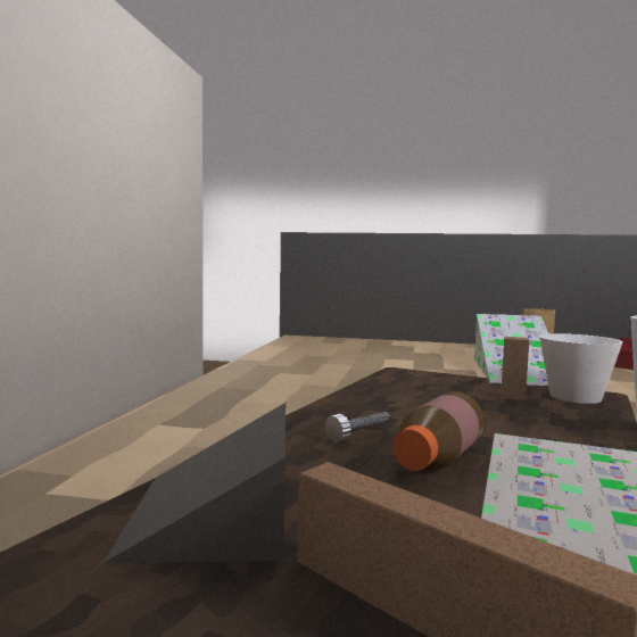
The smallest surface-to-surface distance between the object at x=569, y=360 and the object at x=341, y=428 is 25 centimeters.
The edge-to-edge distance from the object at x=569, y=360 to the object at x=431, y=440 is 22 centimeters.
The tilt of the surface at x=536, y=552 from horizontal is 0°.
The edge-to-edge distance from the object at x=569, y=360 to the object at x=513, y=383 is 2 centimeters.
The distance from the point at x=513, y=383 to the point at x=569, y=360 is 7 centimeters.
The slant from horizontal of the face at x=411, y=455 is 90°.
